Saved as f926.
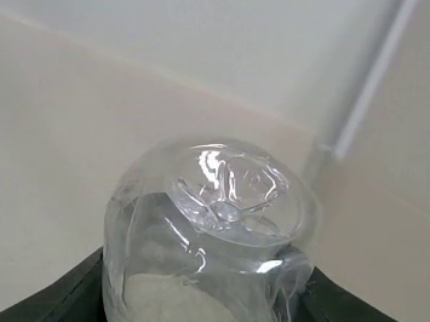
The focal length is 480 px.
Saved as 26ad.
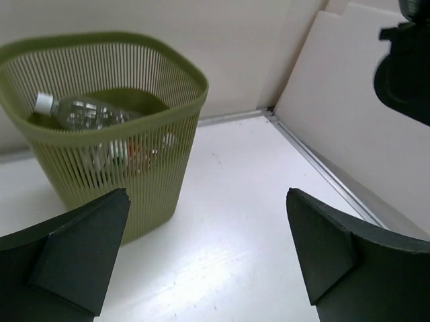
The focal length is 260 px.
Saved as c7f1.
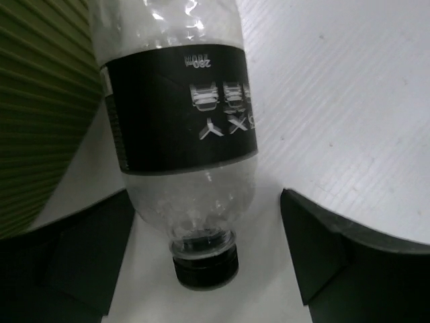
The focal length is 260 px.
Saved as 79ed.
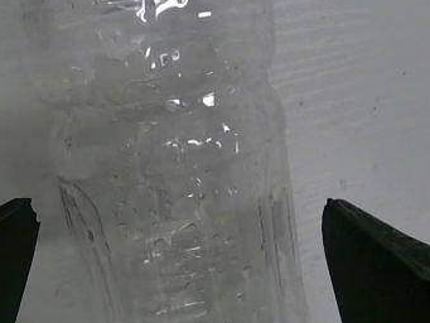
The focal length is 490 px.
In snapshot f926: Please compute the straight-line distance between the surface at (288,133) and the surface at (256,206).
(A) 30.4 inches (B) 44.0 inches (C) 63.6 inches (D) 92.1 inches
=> (A) 30.4 inches
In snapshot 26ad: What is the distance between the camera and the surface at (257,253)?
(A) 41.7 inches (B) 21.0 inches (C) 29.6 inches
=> (B) 21.0 inches
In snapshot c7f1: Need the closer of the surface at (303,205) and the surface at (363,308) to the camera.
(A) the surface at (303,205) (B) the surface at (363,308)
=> (B) the surface at (363,308)
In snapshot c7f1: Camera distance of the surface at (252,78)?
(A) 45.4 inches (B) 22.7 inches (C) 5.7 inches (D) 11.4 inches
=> (C) 5.7 inches
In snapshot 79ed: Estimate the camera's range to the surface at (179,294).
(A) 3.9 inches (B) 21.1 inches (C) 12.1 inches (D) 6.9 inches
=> (D) 6.9 inches
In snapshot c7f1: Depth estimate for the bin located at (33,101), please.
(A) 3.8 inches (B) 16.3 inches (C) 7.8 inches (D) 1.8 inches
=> (A) 3.8 inches
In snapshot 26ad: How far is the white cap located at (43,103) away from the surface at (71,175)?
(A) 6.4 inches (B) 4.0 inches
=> (A) 6.4 inches
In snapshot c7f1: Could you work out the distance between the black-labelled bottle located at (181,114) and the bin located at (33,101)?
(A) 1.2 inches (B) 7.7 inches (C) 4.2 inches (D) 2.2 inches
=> (D) 2.2 inches
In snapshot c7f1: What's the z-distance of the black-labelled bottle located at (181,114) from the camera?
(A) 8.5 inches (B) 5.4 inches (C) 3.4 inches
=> (C) 3.4 inches
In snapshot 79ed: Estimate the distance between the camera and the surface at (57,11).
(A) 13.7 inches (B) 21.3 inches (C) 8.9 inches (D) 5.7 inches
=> (D) 5.7 inches
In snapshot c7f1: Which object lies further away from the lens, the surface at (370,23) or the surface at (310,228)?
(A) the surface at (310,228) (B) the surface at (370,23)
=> (B) the surface at (370,23)
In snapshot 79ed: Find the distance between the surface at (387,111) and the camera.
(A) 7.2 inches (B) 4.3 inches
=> (A) 7.2 inches
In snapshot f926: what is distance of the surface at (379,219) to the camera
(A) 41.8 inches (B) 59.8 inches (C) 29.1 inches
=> (C) 29.1 inches
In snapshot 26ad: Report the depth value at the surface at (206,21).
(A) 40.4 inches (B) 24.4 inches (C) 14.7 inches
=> (B) 24.4 inches
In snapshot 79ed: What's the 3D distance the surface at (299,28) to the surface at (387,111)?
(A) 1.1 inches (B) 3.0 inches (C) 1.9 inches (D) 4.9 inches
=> (C) 1.9 inches
